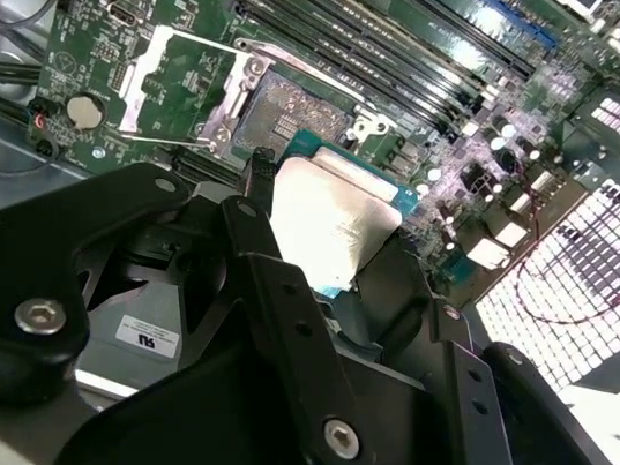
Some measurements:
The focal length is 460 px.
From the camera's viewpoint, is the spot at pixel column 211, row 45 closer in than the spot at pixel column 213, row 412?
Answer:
no
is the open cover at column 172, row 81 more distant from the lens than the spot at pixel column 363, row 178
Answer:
yes
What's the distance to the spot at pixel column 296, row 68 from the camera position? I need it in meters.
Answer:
That's 0.260 meters.
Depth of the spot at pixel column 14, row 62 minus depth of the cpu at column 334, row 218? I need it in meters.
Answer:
My estimate is 0.124 meters.
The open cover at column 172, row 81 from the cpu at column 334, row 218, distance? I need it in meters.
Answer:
Somewhere around 0.168 meters.
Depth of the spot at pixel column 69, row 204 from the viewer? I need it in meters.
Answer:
Its depth is about 0.082 meters.
